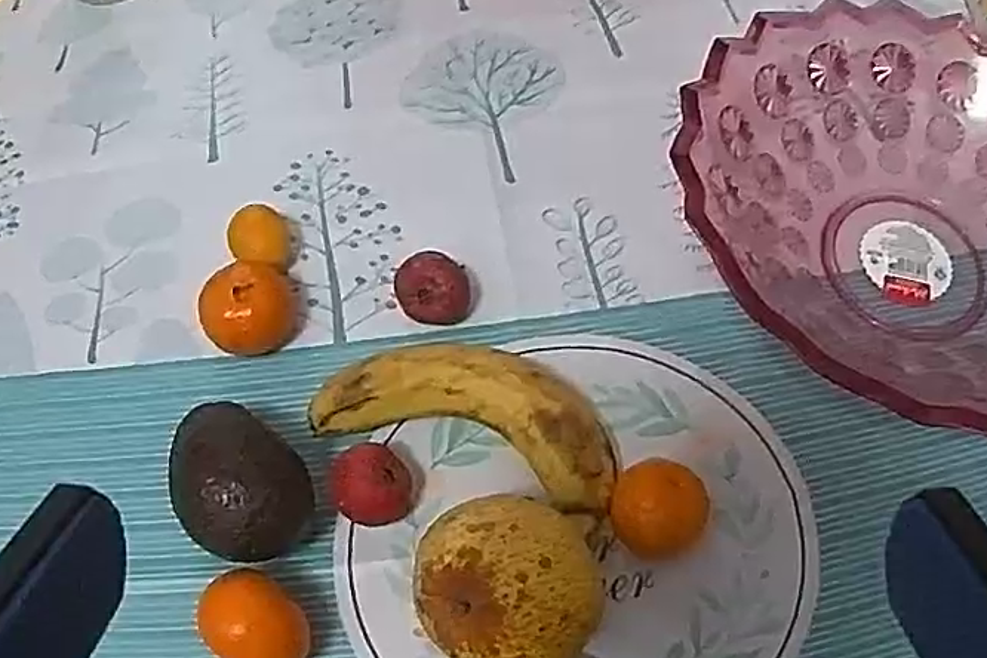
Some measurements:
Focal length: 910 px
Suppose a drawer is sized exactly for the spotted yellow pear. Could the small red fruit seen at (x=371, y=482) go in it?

Yes

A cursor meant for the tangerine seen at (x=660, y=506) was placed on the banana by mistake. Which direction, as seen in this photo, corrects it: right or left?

Right

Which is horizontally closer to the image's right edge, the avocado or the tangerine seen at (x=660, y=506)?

The tangerine

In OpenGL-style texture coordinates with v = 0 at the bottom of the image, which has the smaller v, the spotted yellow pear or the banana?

The spotted yellow pear

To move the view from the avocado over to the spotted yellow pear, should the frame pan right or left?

Right

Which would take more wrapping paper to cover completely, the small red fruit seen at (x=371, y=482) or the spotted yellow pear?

The spotted yellow pear

